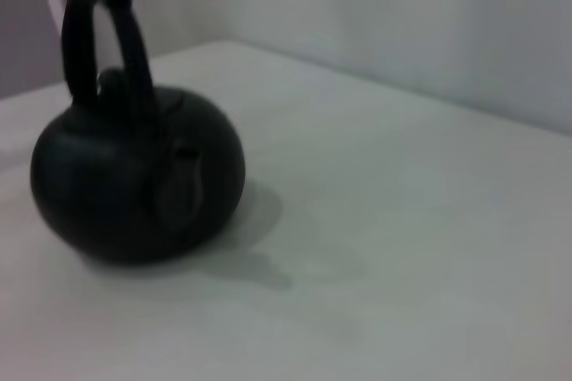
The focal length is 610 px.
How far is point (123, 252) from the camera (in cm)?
36.3
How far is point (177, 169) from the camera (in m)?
0.303
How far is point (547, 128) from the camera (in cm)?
47.9
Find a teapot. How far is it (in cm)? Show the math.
Location: (138, 173)
Edges: (57, 117), (244, 159)
Span in pixels = √((244 − 57)² + (159 − 117)²) = 192 px
Physical span ≈ 11.4 cm
Depth = focal length × physical span / span in pixels = 610 × 11.4 / 192 = 36.2 cm
